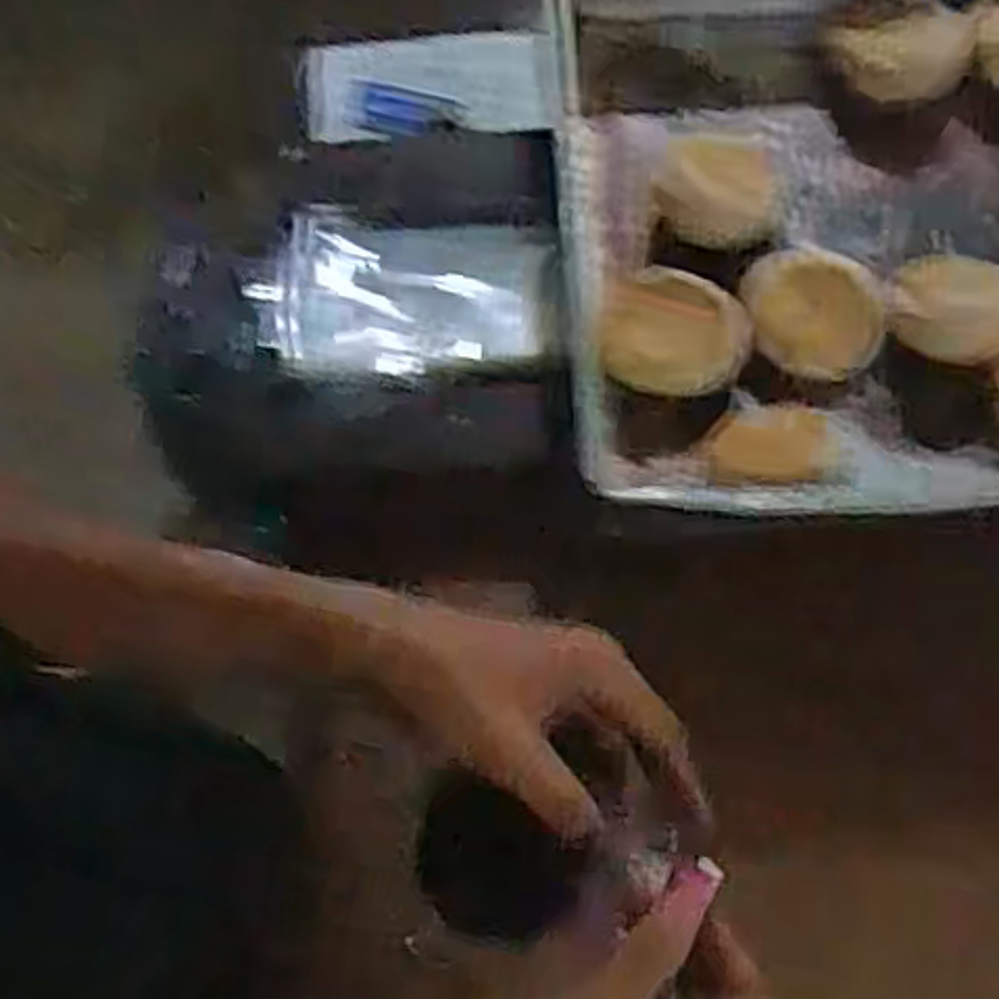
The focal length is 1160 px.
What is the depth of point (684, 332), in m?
0.689
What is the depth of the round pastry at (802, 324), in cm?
70.0
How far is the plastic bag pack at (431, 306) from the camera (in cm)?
73.2
